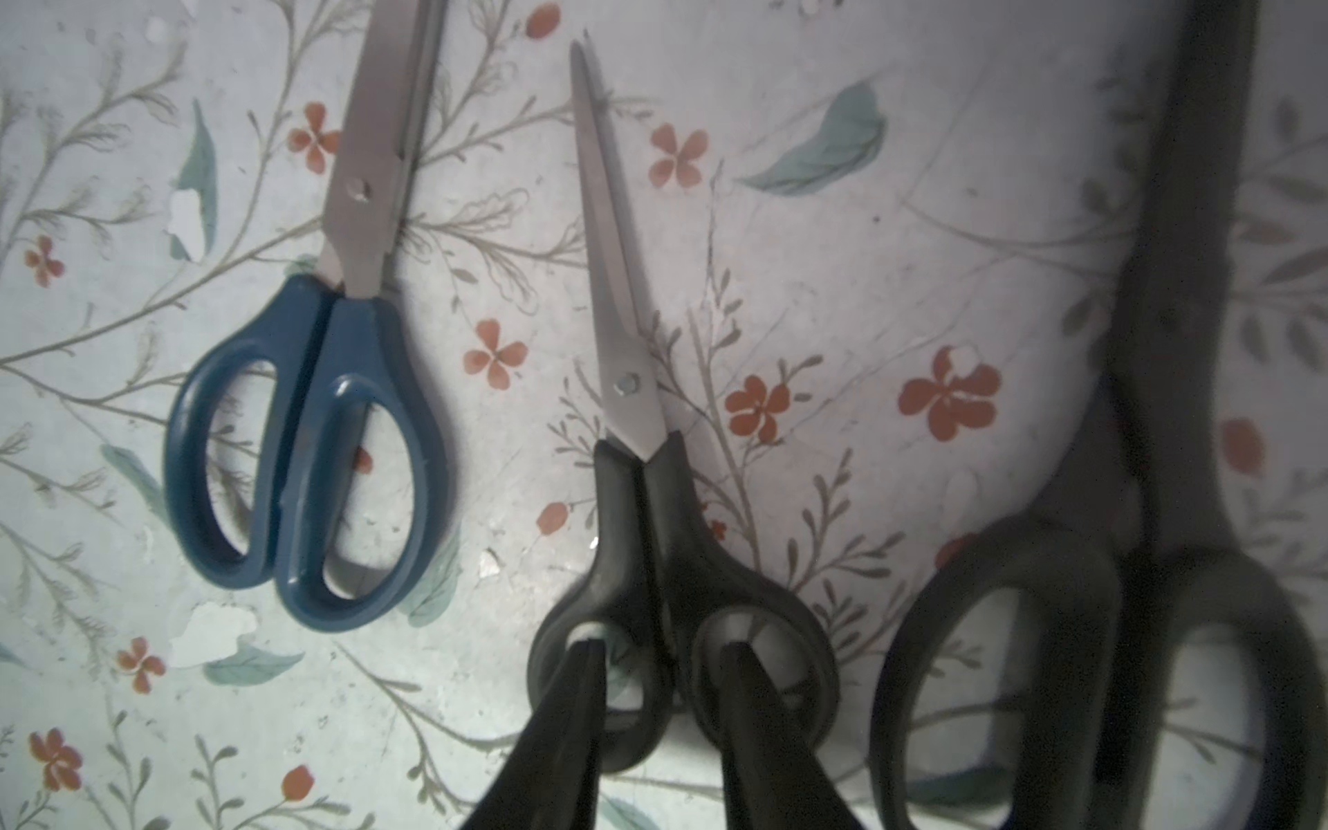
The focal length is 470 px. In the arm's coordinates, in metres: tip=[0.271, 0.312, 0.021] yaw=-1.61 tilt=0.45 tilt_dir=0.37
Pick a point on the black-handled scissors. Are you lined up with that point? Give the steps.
Black-handled scissors: pixel (1118, 595)
Where the gripper would land: (661, 669)
Gap right in the picture ≈ 0.078 m
Gap up in the picture ≈ 0.023 m
Picture right, in the arm's axes = (cos(yaw), sin(yaw)) = (cos(-1.61), sin(-1.61)) = (-0.039, -0.999)
Picture up, in the arm's axes = (-sin(yaw), cos(yaw)) = (0.999, -0.039)
Move = gap right × picture right + gap up × picture up = 0.078 × (-0.039, -0.999) + 0.023 × (0.999, -0.039) = (0.020, -0.079) m
New position = tip + move = (0.271, 0.312) + (0.020, -0.079) = (0.291, 0.233) m
Length of the move = √(0.020² + (-0.079)²) = 0.081 m
Lined up (within 0.02 m)? 0.081 ≥ 0.02, so no
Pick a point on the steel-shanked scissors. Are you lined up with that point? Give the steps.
Steel-shanked scissors: pixel (329, 335)
Where the gripper would land: (661, 669)
Gap right in the picture ≈ -0.072 m
Gap up in the picture ≈ 0.064 m
Picture right, in the arm's axes = (cos(yaw), sin(yaw)) = (cos(-1.61), sin(-1.61)) = (-0.039, -0.999)
Picture up, in the arm's axes = (-sin(yaw), cos(yaw)) = (0.999, -0.039)
Move = gap right × picture right + gap up × picture up = -0.072 × (-0.039, -0.999) + 0.064 × (0.999, -0.039) = (0.067, 0.069) m
New position = tip + move = (0.271, 0.312) + (0.067, 0.069) = (0.338, 0.381) m
Length of the move = √(0.067² + 0.069²) = 0.096 m
Lined up (within 0.02 m)? 0.096 ≥ 0.02, so no
